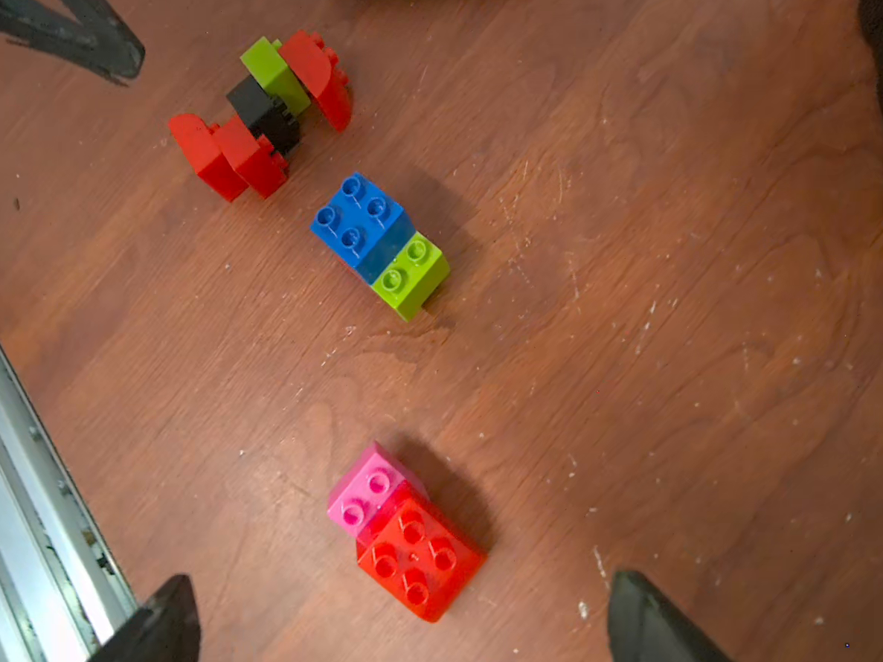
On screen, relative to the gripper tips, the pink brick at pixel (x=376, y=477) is higher.
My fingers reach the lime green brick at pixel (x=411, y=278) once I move 0.1 centimetres left, 0.5 centimetres up and 14.0 centimetres forward.
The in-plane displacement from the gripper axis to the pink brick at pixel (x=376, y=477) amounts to 1.5 centimetres left and 6.0 centimetres down.
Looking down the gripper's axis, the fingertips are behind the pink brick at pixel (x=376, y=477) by 9.6 centimetres.
